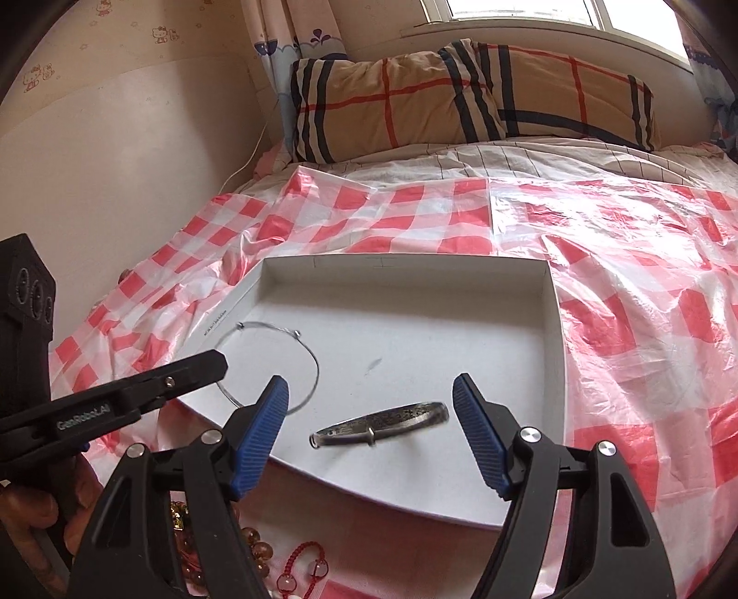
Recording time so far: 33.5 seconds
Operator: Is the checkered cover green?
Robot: No.
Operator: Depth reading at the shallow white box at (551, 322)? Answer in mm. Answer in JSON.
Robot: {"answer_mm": 158}
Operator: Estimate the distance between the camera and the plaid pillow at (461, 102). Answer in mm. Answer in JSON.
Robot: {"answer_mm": 574}
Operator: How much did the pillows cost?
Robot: Can't tell from the photo.
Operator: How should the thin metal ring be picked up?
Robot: Gently, gripping its thin rim.
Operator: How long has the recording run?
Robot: The recording has run for 33.5 seconds.
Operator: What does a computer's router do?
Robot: Directs data between networks.
